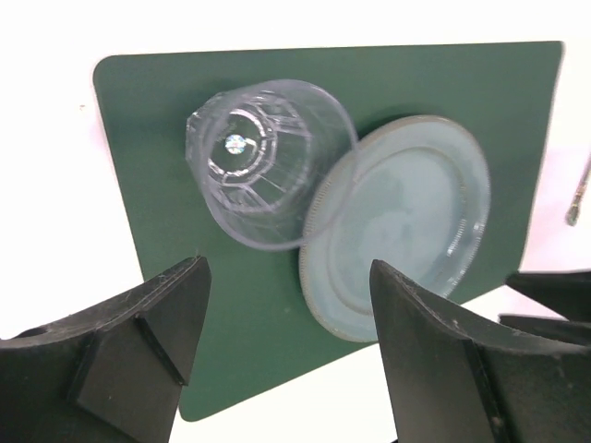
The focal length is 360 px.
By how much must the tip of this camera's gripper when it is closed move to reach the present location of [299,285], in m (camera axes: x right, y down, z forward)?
(0.005, 0.037, 0.169)

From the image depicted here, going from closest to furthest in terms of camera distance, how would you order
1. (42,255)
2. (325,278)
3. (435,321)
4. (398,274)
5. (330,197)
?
1. (435,321)
2. (398,274)
3. (42,255)
4. (330,197)
5. (325,278)

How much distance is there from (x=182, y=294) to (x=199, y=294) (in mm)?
18

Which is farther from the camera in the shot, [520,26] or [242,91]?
[520,26]

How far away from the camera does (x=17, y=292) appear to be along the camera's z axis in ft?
0.72

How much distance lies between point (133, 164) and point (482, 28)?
0.31 m

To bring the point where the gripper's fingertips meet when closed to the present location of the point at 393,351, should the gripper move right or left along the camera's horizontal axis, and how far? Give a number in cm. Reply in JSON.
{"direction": "right", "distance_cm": 3.3}

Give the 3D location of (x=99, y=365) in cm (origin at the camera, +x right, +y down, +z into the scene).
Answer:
(-3.9, 2.7, 6.9)

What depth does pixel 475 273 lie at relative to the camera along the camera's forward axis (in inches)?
17.38

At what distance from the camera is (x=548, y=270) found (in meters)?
0.53

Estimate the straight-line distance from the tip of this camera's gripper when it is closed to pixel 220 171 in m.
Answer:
0.12

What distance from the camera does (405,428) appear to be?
95 mm

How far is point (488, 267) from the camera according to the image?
0.45 meters

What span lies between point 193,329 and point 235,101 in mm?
157

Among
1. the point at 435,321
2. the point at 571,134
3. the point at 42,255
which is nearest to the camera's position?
the point at 435,321

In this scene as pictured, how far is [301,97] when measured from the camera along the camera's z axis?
256 mm

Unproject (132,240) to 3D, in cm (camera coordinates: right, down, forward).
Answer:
(-11.1, 1.0, 23.9)

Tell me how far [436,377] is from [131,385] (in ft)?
0.22

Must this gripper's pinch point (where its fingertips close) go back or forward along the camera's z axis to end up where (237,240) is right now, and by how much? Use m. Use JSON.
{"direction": "forward", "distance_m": 0.117}

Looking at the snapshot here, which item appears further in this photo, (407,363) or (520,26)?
(520,26)

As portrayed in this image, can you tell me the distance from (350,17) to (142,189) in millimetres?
185

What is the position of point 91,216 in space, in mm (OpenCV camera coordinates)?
(-129, -5, 223)

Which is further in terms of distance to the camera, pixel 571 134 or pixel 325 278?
pixel 571 134

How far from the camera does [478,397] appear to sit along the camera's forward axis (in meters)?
0.06

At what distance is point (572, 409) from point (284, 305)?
285mm

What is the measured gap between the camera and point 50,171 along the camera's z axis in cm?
20.4

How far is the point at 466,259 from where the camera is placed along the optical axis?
1.291 ft
